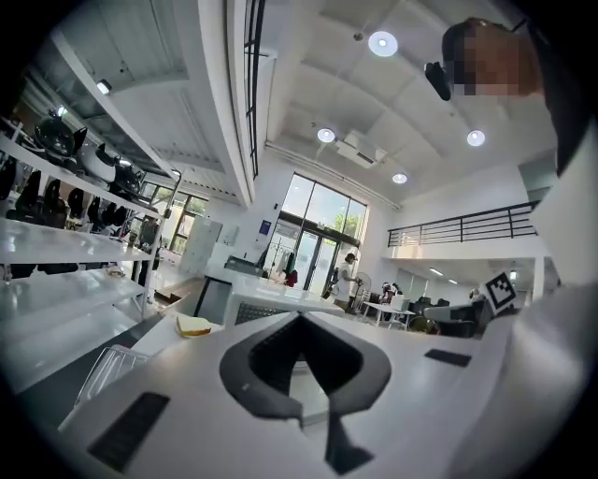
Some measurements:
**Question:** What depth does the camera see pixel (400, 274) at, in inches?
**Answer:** 185in.

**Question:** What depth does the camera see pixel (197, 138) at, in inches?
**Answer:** 73in.

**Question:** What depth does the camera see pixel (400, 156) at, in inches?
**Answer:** 143in.

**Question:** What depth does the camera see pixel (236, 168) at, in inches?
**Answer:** 92in.

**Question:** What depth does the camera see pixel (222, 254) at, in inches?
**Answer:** 146in.

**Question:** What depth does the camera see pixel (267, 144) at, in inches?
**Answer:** 165in.

